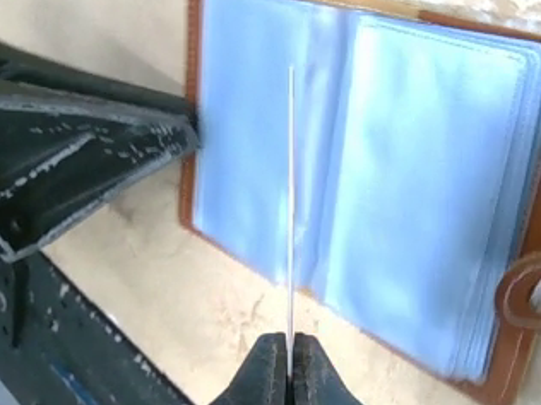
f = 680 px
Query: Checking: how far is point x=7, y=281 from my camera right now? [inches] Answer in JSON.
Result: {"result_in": 16.3}
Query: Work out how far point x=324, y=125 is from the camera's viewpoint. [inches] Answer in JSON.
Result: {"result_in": 8.3}
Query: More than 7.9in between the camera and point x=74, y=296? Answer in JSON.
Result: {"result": true}
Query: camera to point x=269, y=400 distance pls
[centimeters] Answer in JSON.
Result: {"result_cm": 9.9}
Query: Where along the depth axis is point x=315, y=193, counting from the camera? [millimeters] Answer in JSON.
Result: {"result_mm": 220}
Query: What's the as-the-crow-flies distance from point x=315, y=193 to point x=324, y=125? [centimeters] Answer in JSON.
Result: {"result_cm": 2.3}
